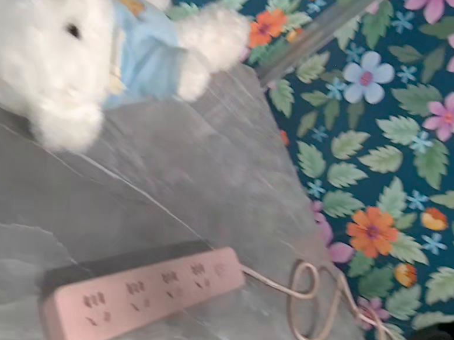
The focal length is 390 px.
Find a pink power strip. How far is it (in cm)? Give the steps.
Position in the image: (139, 301)
Opposite edges: (134, 269), (150, 322)
Size in the image = √((150 − 134)² + (322 − 269)²) = 55 px
Physical size ≈ 4.4 cm
Depth = focal length × physical size / size in the image = 390 × 4.4 / 55 = 31.2 cm
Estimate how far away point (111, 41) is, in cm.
32.1
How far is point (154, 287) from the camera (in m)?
0.341
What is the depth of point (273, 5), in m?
0.650
